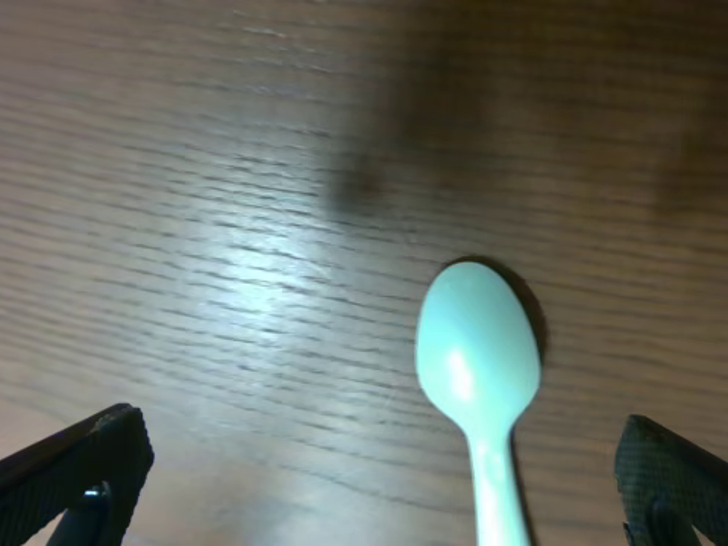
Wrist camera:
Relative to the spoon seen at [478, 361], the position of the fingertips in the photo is lower.
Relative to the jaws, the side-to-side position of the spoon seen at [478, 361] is 3 cm right.
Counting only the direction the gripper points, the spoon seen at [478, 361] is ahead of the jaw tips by 4 cm.
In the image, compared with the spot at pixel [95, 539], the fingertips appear higher.
